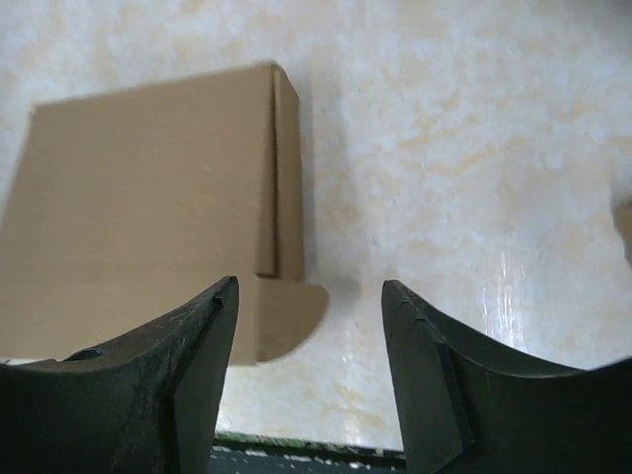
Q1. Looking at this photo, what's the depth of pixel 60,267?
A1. 0.307 m

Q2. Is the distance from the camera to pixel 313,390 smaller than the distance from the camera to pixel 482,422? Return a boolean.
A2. false

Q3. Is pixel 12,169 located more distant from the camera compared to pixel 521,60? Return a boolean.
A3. true

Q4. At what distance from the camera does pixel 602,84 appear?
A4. 0.307 m

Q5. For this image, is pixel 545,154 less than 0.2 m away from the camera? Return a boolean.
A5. false

